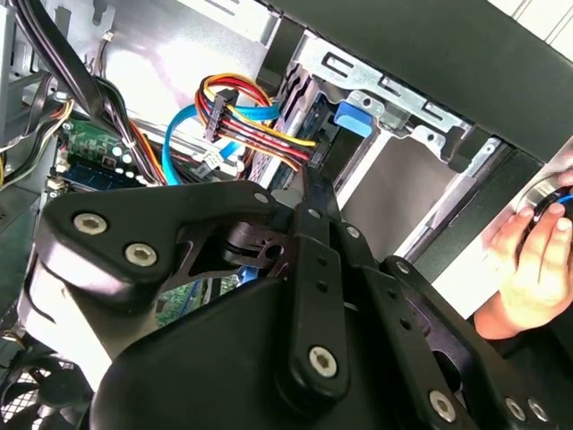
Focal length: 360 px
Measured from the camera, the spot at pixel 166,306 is 0.413 m away.
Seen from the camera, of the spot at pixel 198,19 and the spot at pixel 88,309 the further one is the spot at pixel 198,19.
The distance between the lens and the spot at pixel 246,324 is 0.073 m.
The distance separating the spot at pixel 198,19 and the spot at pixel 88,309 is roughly 0.265 m.
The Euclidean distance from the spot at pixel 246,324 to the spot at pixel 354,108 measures 0.115 m.
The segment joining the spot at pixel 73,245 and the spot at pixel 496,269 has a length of 0.446 m.
